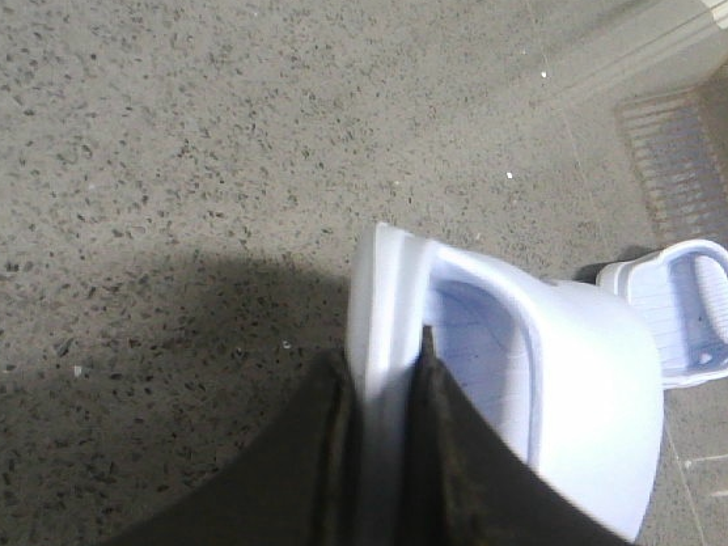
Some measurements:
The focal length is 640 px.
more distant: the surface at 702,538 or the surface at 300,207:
The surface at 702,538.
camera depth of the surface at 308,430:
0.09 m.
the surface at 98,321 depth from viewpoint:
0.19 m.
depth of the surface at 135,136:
0.22 m.
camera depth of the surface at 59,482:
0.17 m.
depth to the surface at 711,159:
0.72 m.
